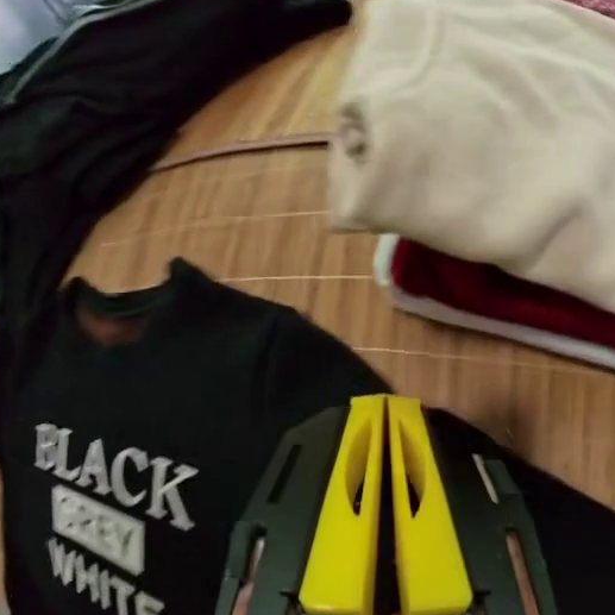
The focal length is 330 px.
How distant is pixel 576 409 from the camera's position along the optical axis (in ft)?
0.523

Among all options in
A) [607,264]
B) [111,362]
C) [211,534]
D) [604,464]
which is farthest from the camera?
[111,362]

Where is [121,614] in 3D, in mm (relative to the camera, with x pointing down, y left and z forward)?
(262, 207, 207)

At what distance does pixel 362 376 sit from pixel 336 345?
0.092 feet

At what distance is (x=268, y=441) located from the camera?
8.25 inches

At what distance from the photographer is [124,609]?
0.682 feet

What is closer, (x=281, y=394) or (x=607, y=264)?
(x=607, y=264)

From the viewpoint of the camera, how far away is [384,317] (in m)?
0.223

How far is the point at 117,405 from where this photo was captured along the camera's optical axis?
0.267 m

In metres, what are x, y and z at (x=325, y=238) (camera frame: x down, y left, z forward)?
(-0.053, -0.012, 0.261)

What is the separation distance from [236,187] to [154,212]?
10.2 centimetres

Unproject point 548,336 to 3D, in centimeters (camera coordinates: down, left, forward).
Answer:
(0.8, -13.3, 15.4)

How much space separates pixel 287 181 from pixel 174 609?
374mm

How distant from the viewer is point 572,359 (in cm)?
17.2

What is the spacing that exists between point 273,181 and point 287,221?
0.052 m

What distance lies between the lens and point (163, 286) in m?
0.295

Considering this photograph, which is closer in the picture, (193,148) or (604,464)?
(604,464)

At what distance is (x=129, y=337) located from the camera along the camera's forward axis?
0.290 meters

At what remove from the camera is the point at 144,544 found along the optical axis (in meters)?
0.221

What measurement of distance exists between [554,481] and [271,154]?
358 mm

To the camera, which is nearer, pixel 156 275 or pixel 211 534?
pixel 211 534

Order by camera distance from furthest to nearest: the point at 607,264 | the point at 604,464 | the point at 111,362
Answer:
the point at 111,362 → the point at 604,464 → the point at 607,264

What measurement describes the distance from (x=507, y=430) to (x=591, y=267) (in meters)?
0.123
